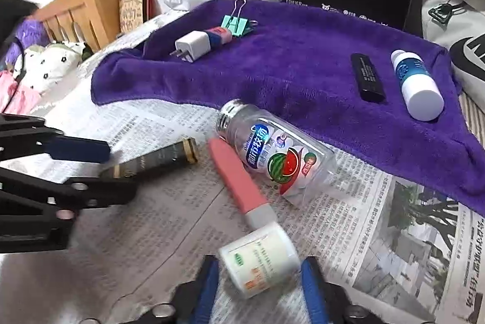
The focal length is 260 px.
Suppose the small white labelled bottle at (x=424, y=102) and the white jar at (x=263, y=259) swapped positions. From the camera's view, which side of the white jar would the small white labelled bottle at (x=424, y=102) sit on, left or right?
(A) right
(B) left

(B)

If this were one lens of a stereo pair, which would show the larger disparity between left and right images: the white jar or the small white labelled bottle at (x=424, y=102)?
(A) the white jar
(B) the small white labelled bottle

(A)

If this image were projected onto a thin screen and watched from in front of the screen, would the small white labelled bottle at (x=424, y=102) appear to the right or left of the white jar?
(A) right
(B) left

(A)

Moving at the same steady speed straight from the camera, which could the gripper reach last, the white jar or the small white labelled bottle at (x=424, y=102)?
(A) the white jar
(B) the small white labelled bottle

(B)

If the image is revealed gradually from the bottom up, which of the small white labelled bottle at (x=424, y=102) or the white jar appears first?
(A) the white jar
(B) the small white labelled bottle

(A)

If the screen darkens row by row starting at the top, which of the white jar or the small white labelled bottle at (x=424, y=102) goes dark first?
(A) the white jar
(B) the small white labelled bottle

(B)

